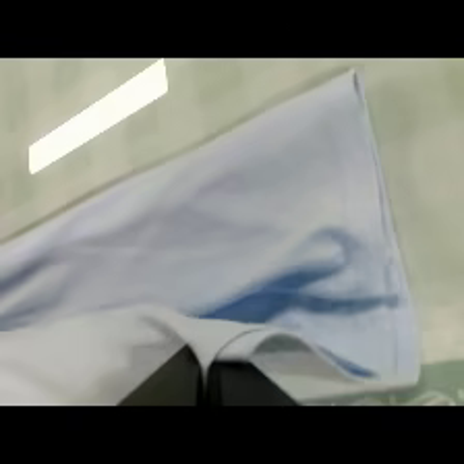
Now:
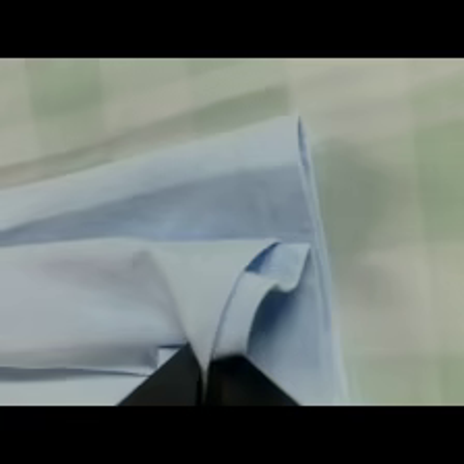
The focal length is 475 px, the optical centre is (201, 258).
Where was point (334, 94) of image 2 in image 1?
out of view
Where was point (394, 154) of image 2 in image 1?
out of view
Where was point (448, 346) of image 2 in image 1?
out of view
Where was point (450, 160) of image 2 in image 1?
out of view
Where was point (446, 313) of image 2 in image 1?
out of view
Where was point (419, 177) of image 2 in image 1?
out of view
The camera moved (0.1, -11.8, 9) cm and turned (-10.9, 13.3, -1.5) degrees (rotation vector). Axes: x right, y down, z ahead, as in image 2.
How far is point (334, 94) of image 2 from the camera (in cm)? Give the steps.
In image 1: out of view, so can't triangulate
Depth ≈ 17.4 cm
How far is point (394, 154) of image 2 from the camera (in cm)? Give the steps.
In image 1: out of view, so can't triangulate
Depth ≈ 16.9 cm
